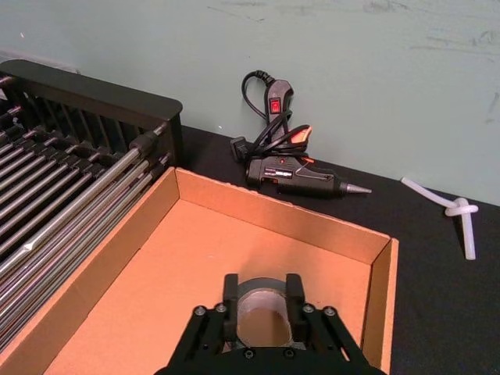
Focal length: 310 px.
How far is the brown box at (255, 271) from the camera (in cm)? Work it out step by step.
True span: about 21.6 cm
Opposite edges: (75, 271), (395, 271)
Apparent span = 395 - 75 = 320 px
Distance = focal length * true span / apparent span = 310 * 21.6 / 320 = 20.9 cm
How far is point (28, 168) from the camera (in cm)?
31.9
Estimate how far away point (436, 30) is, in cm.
23.3
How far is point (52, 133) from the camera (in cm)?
34.9
